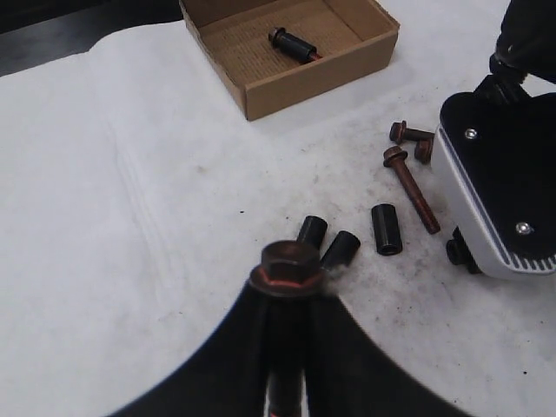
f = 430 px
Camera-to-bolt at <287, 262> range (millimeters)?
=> Somewhere near 105 mm.
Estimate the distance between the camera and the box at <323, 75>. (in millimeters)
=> That's 376 mm.
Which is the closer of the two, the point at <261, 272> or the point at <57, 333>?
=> Closer: the point at <261, 272>
